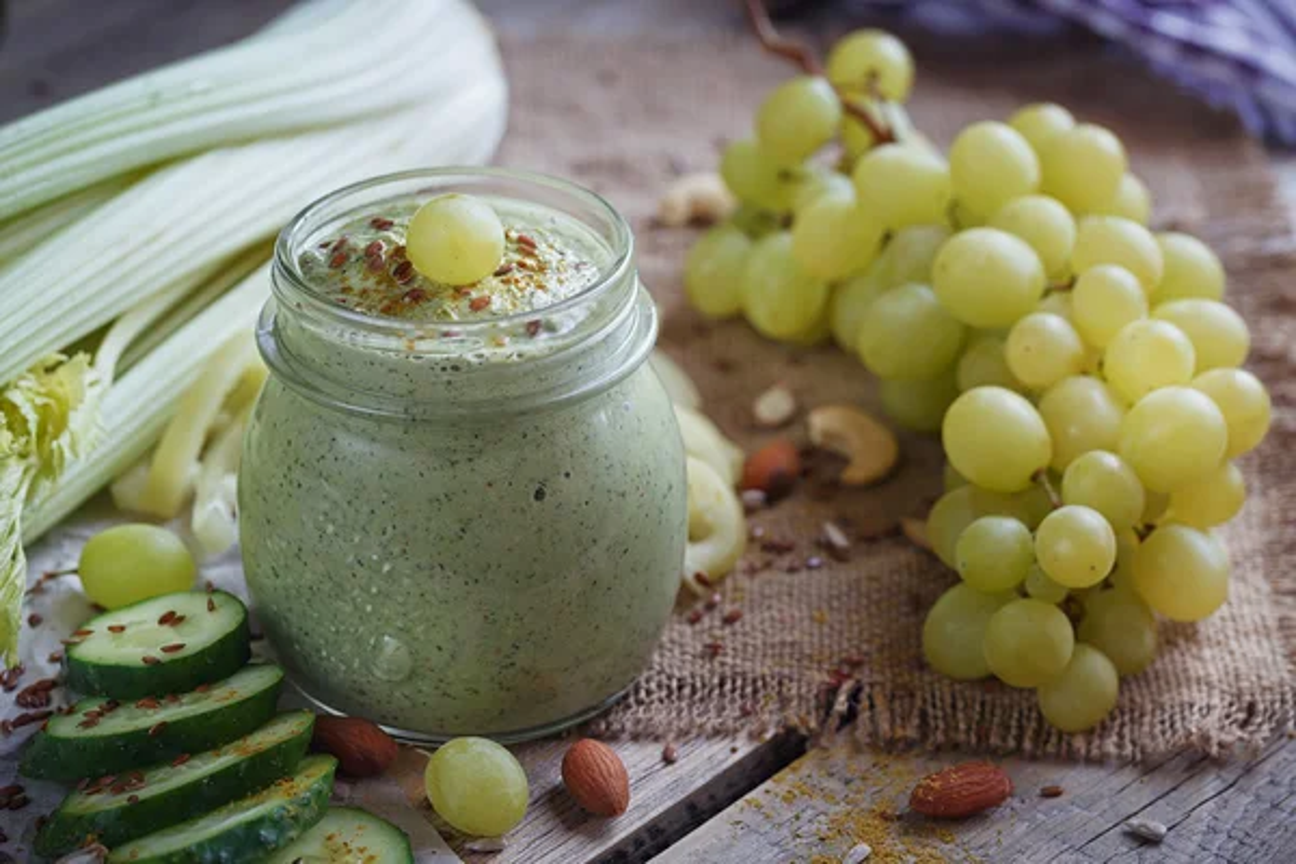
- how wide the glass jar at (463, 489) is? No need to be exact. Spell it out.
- eighty-one millimetres
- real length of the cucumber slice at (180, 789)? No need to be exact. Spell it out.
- fifty-four millimetres
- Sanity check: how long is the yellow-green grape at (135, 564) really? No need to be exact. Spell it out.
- twenty-four millimetres
